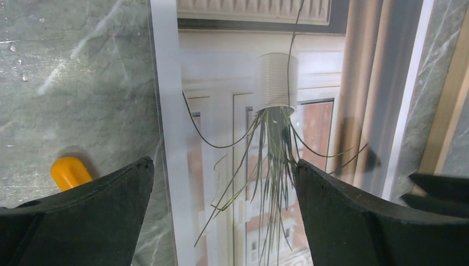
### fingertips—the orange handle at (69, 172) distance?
9.7 cm.

